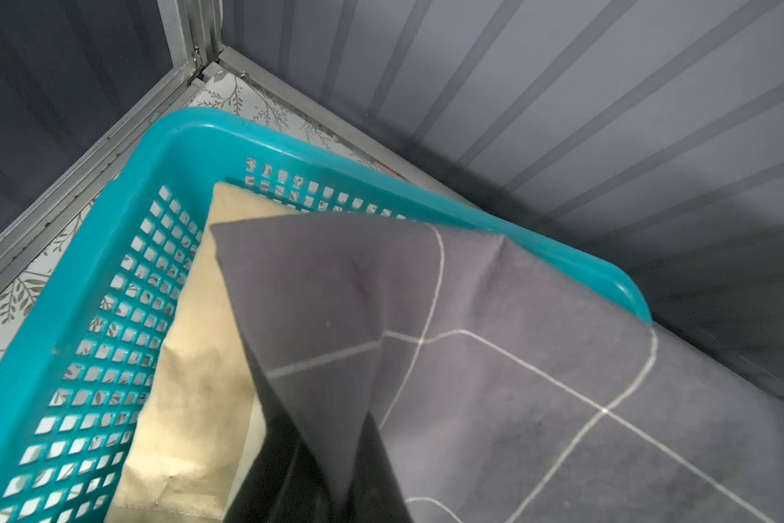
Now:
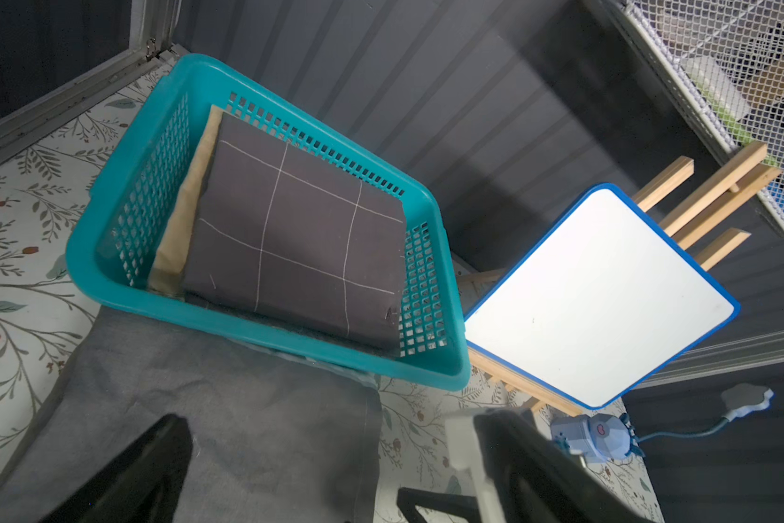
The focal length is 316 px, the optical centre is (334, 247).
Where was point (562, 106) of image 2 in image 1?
out of view
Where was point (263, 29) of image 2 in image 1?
[332, 3]
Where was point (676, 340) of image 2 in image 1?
out of view
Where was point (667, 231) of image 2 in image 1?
out of view
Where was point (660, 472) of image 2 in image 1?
out of view
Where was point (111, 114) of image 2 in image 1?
hidden
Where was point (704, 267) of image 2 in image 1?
out of view
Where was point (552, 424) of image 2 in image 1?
out of view
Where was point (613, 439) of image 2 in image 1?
out of view
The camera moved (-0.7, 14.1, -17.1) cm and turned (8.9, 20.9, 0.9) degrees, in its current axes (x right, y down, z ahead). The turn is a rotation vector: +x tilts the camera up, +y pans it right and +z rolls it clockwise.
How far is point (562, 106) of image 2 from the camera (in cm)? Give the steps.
Same point in image 1: out of view, so can't triangulate
Estimated depth ≈ 43.8 cm
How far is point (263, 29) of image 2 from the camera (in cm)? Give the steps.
Same point in image 1: (332, 3)
Lens distortion: small, but non-square pixels can throw off triangulation
Estimated depth ≈ 46.4 cm
